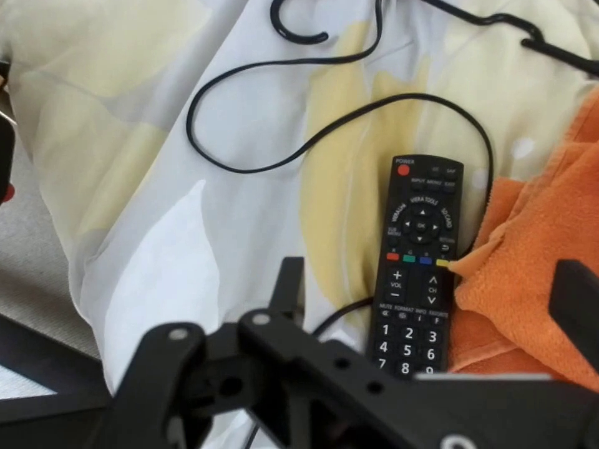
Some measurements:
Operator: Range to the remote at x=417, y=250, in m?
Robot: 0.290 metres.
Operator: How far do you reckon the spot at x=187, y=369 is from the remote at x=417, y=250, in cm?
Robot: 21.6 centimetres.
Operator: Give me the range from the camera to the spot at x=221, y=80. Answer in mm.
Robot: 356 millimetres.
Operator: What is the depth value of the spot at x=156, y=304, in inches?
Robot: 12.5 inches.
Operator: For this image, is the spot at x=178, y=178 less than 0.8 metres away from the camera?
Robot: Yes.
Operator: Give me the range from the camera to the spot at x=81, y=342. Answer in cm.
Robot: 106.0 centimetres.
